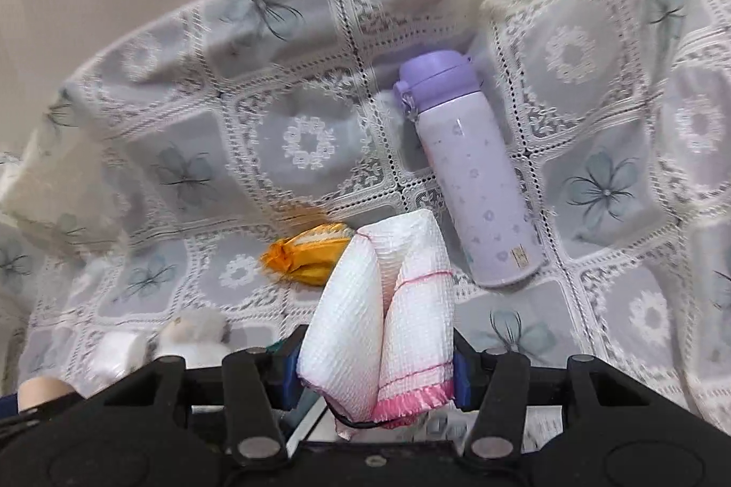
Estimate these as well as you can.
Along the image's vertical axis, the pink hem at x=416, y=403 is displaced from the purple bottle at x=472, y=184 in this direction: down.
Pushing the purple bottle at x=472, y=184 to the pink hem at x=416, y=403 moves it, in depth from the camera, closer
